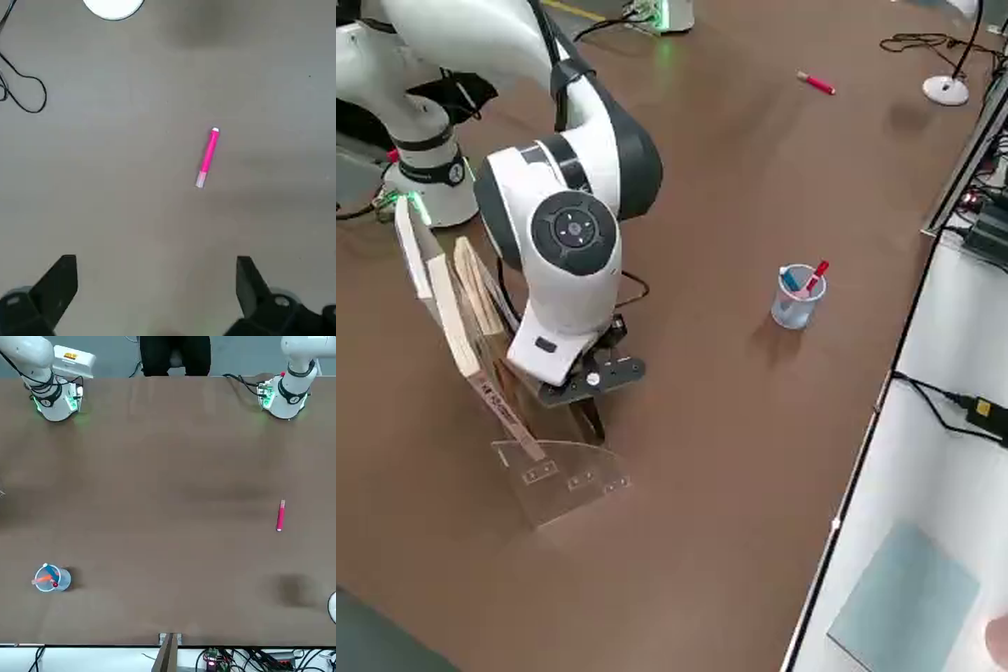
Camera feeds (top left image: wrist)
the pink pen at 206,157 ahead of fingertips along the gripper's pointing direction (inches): 17.2
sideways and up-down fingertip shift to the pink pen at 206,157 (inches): 2.9 to the right / 1.0 up
